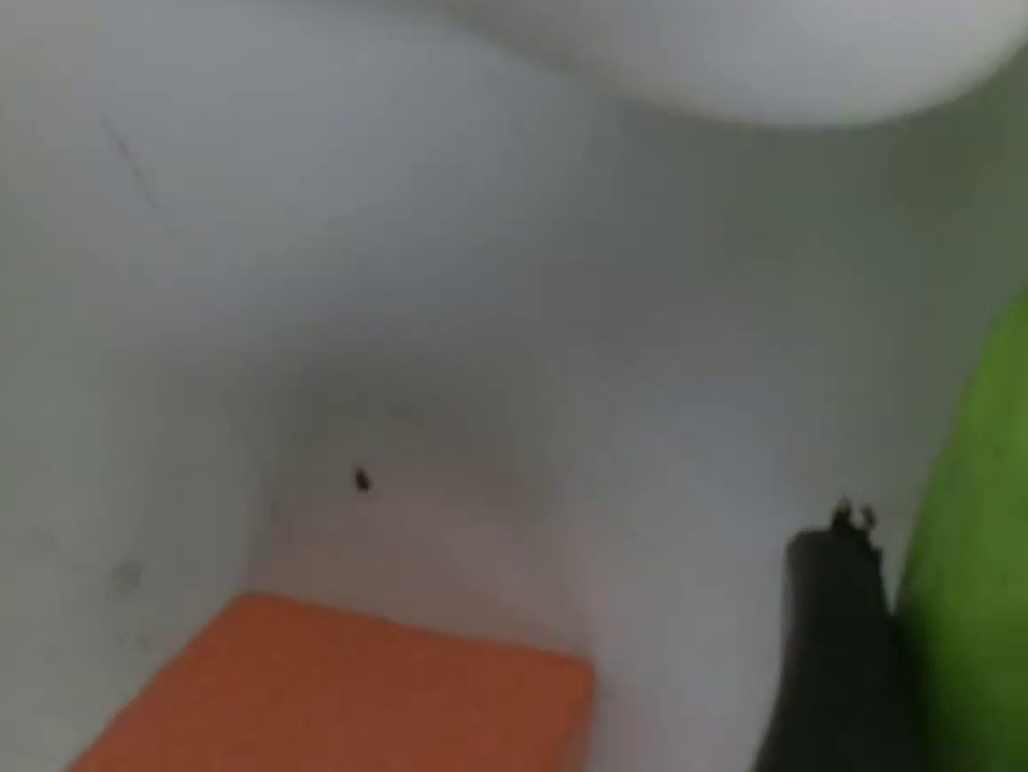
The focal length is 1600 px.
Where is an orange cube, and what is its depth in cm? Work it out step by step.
Location: (345, 741)
Endpoints: (105, 733), (586, 733)
Apparent size = 586 - 105 = 481 px
Real size ~ 3.9 cm
Distance = focal length * real size / apparent size = 1600 * 3.9 / 481 = 13.0 cm
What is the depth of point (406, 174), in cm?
13.4
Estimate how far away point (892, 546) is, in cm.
13.3
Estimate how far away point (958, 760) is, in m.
0.092
